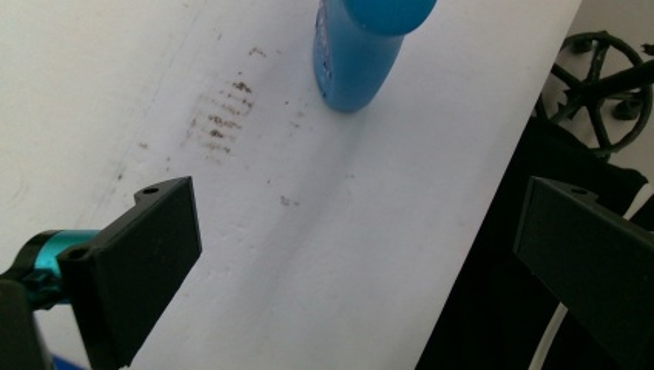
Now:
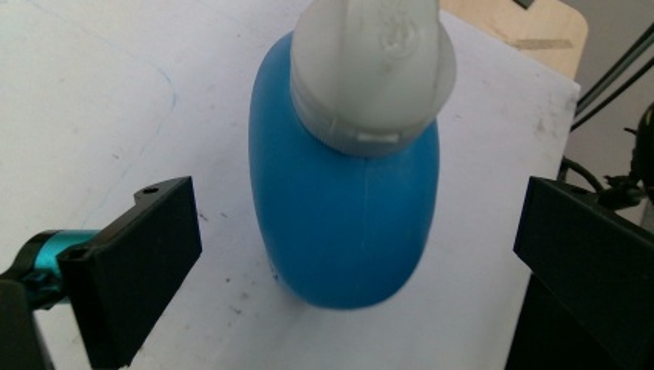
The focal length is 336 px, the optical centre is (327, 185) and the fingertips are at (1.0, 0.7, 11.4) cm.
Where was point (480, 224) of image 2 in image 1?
[497, 58]
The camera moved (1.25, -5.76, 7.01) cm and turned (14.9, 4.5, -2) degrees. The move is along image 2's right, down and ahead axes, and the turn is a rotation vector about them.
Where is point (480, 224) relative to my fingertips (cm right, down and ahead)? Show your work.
In image 1: (497, 58)
Lens distortion: small
With the camera's turn undone = (497, 58) rotated by (-14.9, -4.5, 2) degrees = (459, 158)
Disparity in y = 158 - 224 = -66 px
Pixels from centre = 158 - 185 = -27 px
Depth = (focal length * move down - pixels from centre * move ahead) / disparity = (336 * (-5.76) - (-27) * 7.01) / (-66) = (-1935.36 - (-189.27)) / (-66) = -1746.09 / (-66) = 26.5 cm
Right of the camera = (x - centre x) * depth / focal length = (480 - 327) * 26.5 / 336 = 12.1 cm
Down from the camera = (y - centre y) * depth / focal length = (224 - 185) * 26.5 / 336 = 3.1 cm
Offset = (right, down, depth) - fingertips = (12.1, 3.1, 26.5) - (1.0, 0.7, 11.4) = (11.1, 2.4, 15.1) cm
Between the fingers? no
